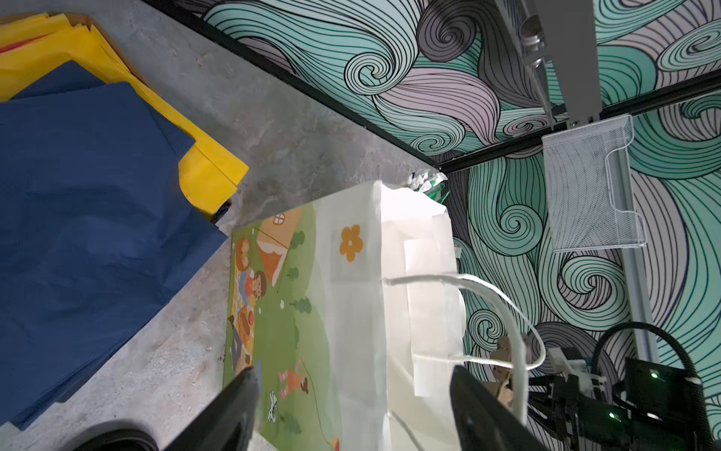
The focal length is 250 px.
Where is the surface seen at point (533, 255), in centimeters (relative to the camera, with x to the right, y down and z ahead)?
(50.0, 6.1, 70.8)

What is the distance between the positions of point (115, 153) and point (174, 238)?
0.090m

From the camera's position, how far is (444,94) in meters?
0.575

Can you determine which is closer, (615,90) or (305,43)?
(305,43)

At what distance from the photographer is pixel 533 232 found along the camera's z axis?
715mm

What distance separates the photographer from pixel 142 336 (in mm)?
280

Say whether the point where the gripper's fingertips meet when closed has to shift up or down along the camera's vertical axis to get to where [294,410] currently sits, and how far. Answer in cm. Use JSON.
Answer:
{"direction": "down", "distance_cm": 9.4}

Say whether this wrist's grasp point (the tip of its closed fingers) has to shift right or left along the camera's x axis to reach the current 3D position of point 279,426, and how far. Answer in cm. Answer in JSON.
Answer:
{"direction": "left", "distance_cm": 7.0}

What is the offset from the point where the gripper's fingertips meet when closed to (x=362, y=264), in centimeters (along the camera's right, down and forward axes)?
(0.6, -3.0, 8.2)

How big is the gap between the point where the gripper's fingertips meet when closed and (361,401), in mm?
91

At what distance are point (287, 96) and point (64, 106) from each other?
294mm

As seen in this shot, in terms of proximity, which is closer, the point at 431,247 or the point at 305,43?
the point at 431,247

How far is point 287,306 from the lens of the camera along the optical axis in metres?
0.244

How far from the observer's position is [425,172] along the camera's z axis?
315 millimetres

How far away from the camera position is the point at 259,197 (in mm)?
395

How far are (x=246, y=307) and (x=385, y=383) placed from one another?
21.8 cm

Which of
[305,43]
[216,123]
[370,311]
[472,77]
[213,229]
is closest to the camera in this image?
[370,311]

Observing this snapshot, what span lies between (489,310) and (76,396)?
0.867 m

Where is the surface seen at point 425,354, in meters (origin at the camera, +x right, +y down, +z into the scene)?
(0.072, 0.117, 0.260)

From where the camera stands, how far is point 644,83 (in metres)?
0.535

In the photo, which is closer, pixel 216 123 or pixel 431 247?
pixel 431 247

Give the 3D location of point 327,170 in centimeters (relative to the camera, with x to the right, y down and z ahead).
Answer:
(-5.5, -11.3, 50.1)

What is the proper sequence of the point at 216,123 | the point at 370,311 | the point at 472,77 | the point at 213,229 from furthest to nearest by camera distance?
the point at 472,77 > the point at 216,123 > the point at 213,229 > the point at 370,311

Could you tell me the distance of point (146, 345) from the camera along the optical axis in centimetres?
28.1

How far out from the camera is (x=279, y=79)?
17.64 inches

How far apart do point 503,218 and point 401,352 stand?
0.663 m

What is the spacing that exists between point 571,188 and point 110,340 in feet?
2.742
